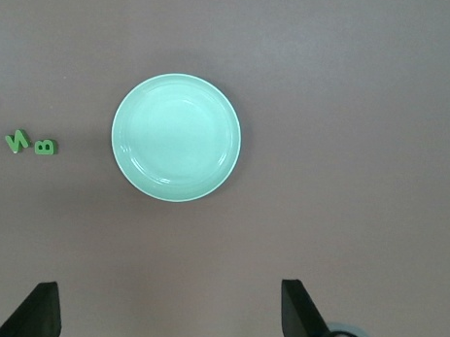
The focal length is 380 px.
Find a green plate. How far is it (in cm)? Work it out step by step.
Position in the image: (175, 129)
Edges: (112, 137), (240, 137)
Size in pixels = 240 - 112 = 128 px
True size ≈ 19.7 cm
Distance from the camera = focal length × true size / size in pixels = 380 × 19.7 / 128 = 58.5 cm
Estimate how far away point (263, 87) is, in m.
0.58
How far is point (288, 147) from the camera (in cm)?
59.6
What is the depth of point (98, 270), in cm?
64.8
